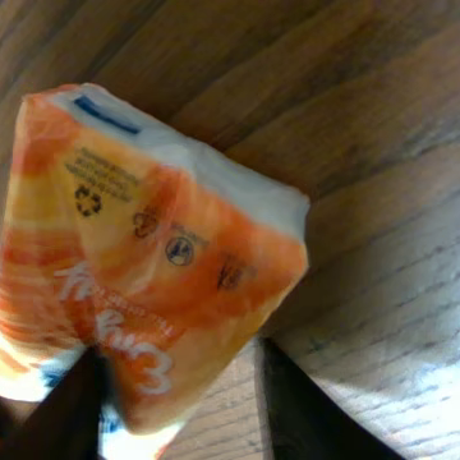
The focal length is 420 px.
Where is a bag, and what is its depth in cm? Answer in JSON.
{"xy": [152, 267], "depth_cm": 7.3}
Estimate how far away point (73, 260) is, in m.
0.077
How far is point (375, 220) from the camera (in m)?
0.077
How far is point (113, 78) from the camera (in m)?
0.087
